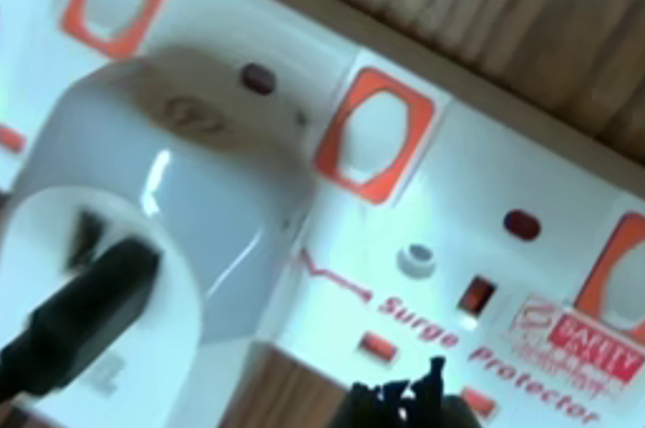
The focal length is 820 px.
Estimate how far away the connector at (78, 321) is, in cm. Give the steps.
Real size ≈ 2.5 cm
Opposite edges: (18, 377), (153, 253)
Size in pixels = √((153 - 18)² + (377 - 253)²) = 183 px
Depth = focal length × real size / size in pixels = 820 × 2.5 / 183 = 11.2 cm
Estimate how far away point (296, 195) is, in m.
0.130
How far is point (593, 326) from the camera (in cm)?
15.0
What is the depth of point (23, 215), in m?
0.128
